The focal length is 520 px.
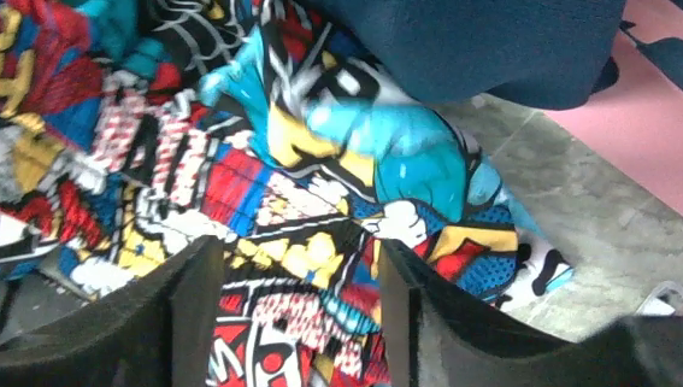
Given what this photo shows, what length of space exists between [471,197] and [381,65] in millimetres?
77

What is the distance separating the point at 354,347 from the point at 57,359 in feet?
0.66

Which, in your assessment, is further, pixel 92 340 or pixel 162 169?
pixel 162 169

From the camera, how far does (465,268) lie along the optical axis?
254 millimetres

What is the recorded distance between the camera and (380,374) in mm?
250

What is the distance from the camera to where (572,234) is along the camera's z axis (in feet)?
0.95

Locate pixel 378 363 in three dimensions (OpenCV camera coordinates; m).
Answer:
(0.018, 0.081, 0.252)

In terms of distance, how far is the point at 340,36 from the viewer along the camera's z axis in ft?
0.86

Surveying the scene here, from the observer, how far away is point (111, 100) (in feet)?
0.83

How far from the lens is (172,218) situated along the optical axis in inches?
11.37

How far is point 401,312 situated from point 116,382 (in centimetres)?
7.2

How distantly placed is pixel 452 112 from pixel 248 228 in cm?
13.5

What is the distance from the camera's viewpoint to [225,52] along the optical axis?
28.6 cm

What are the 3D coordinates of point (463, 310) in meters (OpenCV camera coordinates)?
(0.021, 0.020, 0.091)

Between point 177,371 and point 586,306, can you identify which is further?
point 586,306

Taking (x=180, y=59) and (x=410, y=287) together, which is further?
(x=180, y=59)

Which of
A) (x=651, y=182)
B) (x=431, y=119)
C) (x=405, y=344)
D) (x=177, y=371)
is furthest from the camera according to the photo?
(x=651, y=182)

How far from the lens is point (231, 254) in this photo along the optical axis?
28.6 cm

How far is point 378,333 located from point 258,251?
0.08 m

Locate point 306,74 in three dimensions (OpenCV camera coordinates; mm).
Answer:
(-17, -57, 248)

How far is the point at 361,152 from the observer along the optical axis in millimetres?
251

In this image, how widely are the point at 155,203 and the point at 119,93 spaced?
0.07 m

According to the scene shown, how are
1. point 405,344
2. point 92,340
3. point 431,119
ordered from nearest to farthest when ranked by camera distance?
1. point 92,340
2. point 405,344
3. point 431,119
